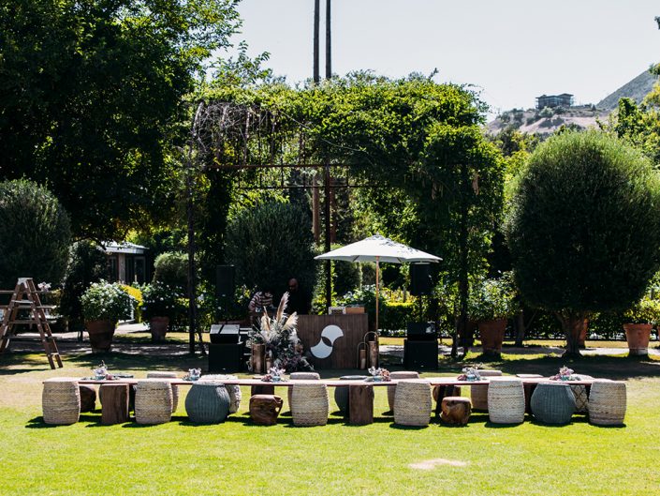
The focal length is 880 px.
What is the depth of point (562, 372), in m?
10.094
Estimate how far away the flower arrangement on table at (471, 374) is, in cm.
1017.2
